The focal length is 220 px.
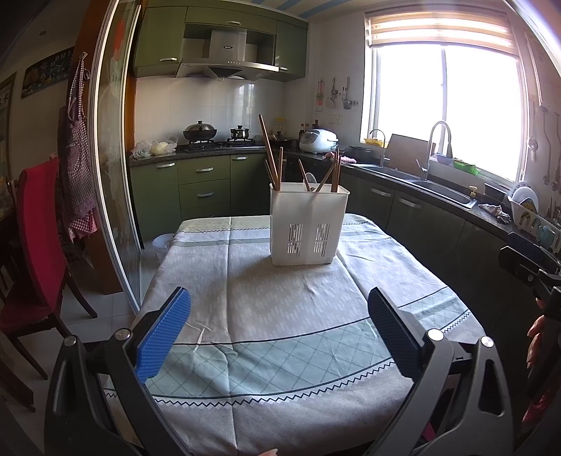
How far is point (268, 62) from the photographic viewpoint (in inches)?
68.66

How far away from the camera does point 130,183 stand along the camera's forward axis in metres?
1.416

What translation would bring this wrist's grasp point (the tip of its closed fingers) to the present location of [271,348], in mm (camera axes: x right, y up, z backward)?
(-10, -125, -132)

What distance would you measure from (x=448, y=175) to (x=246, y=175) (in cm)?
167.7

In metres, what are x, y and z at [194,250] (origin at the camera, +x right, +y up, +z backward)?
(-0.193, -0.047, -0.468)

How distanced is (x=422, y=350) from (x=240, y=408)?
0.214m

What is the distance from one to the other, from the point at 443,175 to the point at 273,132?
189.3 cm

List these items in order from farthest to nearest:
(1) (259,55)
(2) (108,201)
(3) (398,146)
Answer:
(1) (259,55) > (3) (398,146) > (2) (108,201)

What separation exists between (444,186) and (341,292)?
4.322 ft

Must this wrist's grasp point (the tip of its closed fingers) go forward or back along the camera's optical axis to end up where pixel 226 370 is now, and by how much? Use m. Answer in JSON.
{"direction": "forward", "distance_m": 0.092}

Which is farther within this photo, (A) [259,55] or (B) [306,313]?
(A) [259,55]

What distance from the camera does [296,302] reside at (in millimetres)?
345

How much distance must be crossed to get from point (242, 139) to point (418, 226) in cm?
177.7

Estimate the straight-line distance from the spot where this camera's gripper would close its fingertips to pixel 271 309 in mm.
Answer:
219

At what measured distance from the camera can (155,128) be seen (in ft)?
5.694

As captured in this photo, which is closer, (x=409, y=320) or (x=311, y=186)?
(x=409, y=320)

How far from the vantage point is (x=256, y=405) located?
0.588ft

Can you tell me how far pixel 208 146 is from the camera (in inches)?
71.85

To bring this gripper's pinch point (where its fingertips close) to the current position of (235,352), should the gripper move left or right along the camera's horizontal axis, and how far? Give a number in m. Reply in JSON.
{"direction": "left", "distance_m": 0.057}

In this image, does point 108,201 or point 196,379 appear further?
point 108,201

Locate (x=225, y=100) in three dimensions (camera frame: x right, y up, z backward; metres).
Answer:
(-0.581, 1.404, -1.992)

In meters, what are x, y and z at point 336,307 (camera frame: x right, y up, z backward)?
(0.096, -0.130, -0.337)

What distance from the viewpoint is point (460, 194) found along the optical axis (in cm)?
95.5

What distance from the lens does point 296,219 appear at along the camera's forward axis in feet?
1.278

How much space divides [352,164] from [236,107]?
61.06 inches

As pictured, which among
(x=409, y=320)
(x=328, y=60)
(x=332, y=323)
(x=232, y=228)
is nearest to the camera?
(x=409, y=320)

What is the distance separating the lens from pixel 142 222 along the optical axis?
1583mm
